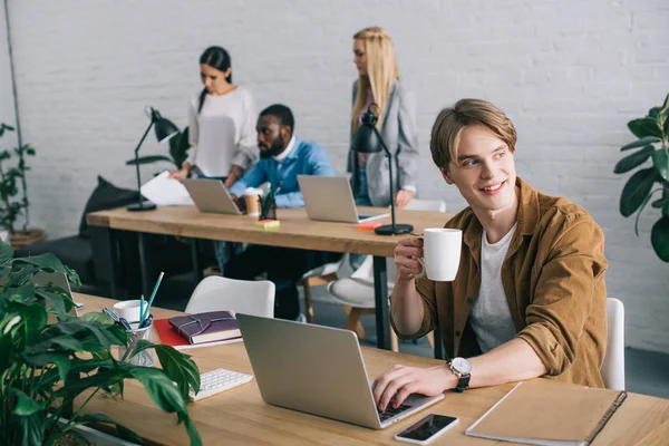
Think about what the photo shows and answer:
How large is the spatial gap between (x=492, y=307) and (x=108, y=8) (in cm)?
514

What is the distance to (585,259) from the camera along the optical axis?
1752mm

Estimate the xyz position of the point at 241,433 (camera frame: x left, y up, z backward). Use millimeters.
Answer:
(173, -390, -1507)

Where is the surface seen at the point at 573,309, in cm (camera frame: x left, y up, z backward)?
(-50, -18, -171)

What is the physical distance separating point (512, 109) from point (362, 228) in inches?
56.3

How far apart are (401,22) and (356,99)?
0.69 meters

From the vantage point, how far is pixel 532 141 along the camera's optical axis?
4.34 m

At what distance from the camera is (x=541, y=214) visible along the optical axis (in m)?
1.89

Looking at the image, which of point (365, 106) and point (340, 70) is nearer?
point (365, 106)

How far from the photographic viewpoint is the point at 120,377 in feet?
4.46

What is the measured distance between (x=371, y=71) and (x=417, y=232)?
1.24m

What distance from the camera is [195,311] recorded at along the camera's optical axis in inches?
104

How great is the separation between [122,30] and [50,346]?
5.32 m

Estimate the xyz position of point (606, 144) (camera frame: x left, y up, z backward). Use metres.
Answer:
(-1.36, 0.39, -4.08)

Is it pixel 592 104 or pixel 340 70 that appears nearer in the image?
pixel 592 104

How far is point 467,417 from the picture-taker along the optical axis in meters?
1.50

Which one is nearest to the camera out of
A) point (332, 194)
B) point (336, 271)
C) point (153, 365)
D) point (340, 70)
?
point (153, 365)

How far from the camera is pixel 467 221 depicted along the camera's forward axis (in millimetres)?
2070

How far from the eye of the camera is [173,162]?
5.66m

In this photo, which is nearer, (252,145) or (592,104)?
(592,104)

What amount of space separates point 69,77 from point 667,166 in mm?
4976

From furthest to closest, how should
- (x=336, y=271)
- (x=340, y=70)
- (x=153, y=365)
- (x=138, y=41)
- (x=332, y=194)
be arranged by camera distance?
(x=138, y=41) → (x=340, y=70) → (x=336, y=271) → (x=332, y=194) → (x=153, y=365)

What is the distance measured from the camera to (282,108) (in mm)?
4203
